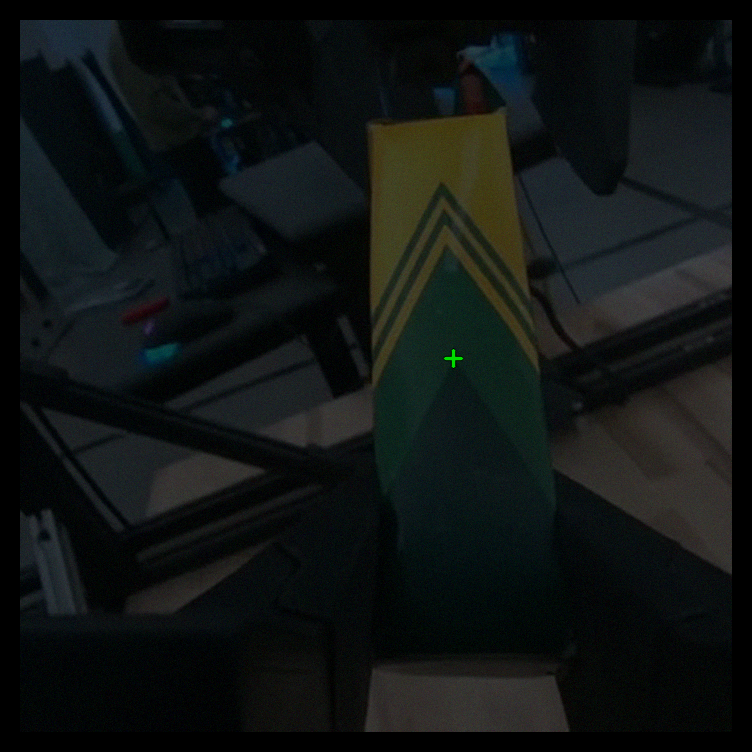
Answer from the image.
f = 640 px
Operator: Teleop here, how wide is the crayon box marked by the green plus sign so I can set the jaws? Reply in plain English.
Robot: Roughly 2.5 cm.
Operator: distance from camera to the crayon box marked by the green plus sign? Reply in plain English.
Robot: 9.7 cm, roughly.
